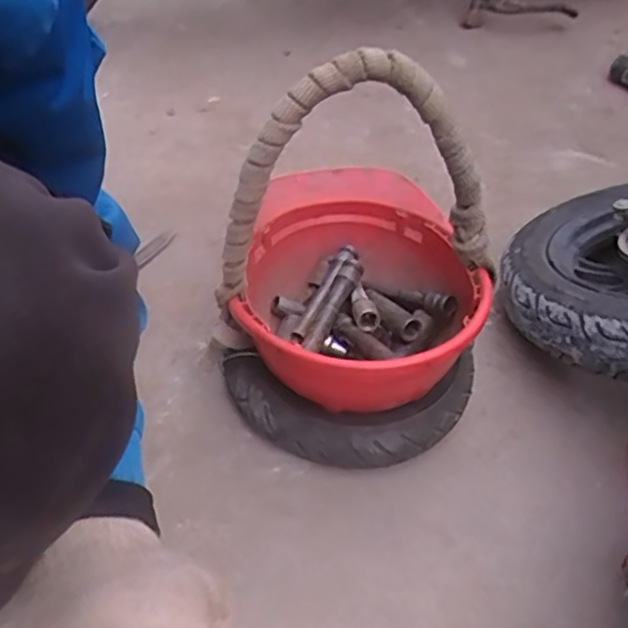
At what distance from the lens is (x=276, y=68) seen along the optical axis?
3.627 ft

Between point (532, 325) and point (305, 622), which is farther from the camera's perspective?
point (532, 325)

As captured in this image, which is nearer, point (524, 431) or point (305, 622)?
point (305, 622)

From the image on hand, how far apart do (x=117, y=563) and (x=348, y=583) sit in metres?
0.262

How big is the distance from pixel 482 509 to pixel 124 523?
340mm

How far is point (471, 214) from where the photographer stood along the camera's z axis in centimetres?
52.1

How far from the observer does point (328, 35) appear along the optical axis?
1.255 meters

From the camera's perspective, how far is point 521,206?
859 millimetres

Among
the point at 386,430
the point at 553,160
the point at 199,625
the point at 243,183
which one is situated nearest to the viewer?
the point at 199,625

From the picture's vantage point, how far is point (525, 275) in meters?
0.655

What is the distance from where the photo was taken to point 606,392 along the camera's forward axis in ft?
2.102

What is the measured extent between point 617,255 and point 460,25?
81.4 cm

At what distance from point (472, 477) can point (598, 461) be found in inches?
4.96

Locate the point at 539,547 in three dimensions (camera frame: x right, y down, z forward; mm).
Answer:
(193, 199, 548)

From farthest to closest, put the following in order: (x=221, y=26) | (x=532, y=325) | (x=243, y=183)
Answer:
(x=221, y=26)
(x=532, y=325)
(x=243, y=183)

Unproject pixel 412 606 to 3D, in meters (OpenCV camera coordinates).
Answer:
(0.078, 0.233, 0.512)

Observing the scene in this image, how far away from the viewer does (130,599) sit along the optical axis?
0.281 meters

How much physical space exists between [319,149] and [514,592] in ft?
2.357

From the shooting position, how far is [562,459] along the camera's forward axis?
60.9 centimetres

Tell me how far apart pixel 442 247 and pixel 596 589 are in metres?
0.322

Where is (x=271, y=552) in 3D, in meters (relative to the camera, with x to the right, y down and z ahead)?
(-0.035, 0.195, 0.525)

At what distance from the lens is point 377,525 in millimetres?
553

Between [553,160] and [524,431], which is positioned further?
[553,160]
